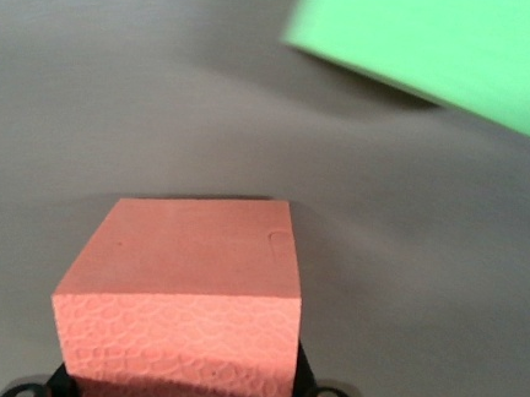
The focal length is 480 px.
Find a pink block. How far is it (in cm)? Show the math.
Position in the image: (176, 304)
Opposite edges: (59, 338), (297, 338)
Size in the image = 297 − 59 = 238 px
Actual size ≈ 5.7 cm
Depth = focal length × actual size / size in the image = 480 × 5.7 / 238 = 11.5 cm
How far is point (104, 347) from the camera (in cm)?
11.5
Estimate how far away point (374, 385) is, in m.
0.191
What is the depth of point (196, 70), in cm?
16.4
